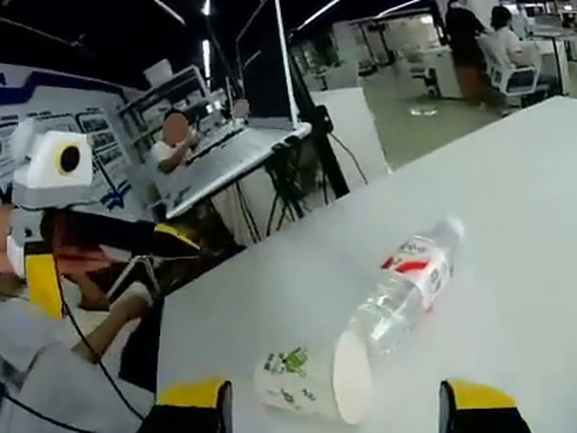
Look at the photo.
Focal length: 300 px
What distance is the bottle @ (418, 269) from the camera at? about 25.5 cm
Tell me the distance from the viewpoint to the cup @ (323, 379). about 19.3 cm
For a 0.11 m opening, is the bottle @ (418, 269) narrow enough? yes
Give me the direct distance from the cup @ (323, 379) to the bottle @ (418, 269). about 12.6 cm
